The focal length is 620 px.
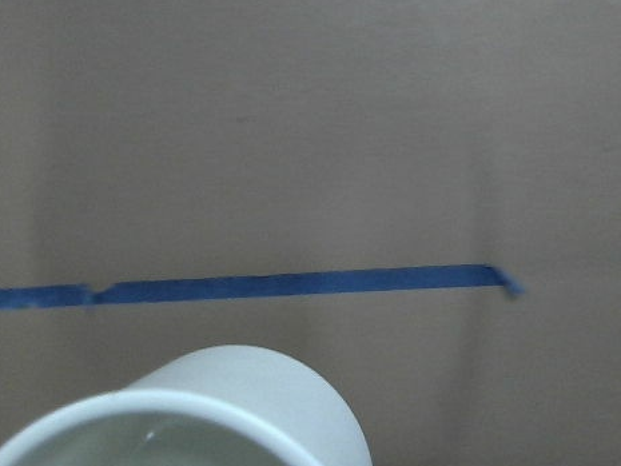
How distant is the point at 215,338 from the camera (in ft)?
0.926

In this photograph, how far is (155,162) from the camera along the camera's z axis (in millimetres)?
281

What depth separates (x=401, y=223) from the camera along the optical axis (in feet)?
0.898

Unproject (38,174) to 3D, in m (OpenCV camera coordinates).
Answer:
(-0.125, -0.027, 0.283)

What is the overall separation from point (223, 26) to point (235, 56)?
15mm

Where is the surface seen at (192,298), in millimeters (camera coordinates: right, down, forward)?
(-53, 30, 282)

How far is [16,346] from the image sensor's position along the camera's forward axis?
0.287m

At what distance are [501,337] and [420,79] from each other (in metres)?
0.119

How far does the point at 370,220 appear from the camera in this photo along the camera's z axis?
27.5 centimetres

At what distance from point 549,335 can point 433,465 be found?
0.077 m

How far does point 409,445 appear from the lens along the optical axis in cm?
27.6

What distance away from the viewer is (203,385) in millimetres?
177

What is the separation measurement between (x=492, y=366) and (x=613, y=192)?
92 mm

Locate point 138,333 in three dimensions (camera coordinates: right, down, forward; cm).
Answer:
(-7.9, 4.6, 28.4)

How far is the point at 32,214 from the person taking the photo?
284 millimetres

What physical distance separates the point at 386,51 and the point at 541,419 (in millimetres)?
176

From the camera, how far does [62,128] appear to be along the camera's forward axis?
0.282m

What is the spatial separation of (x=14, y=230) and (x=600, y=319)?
0.873 ft
